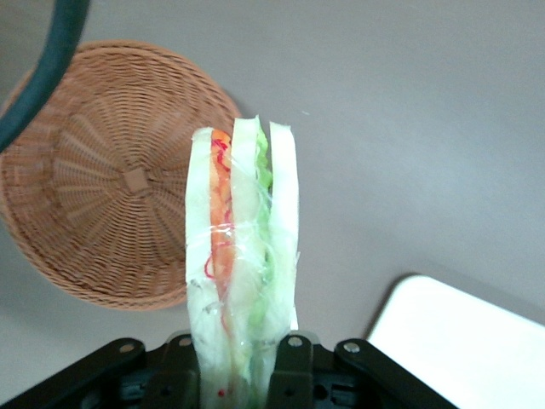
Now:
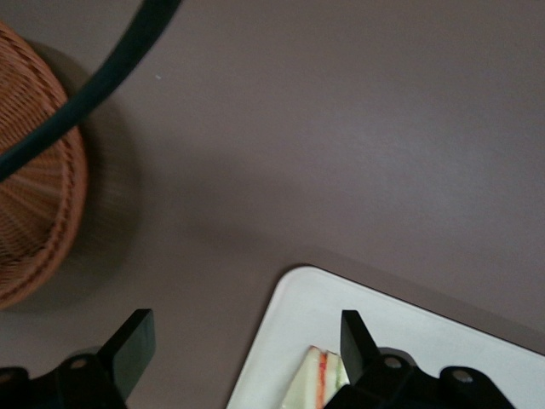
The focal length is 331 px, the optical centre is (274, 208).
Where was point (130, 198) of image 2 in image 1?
hidden
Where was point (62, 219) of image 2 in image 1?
hidden
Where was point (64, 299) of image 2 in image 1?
hidden
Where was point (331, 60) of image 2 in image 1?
[452, 105]
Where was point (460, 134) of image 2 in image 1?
out of view
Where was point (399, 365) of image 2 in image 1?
on the gripper
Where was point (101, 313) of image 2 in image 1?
hidden
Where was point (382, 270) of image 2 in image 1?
[479, 279]
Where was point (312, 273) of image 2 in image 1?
[423, 280]
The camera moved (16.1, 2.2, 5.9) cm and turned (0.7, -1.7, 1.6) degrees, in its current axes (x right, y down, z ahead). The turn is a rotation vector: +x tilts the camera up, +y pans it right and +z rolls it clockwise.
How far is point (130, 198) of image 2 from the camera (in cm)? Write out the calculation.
In image 1: hidden, so can't triangulate
Estimated depth ≈ 35.2 cm
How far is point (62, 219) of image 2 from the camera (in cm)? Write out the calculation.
In image 1: hidden, so can't triangulate
Estimated depth ≈ 29.5 cm
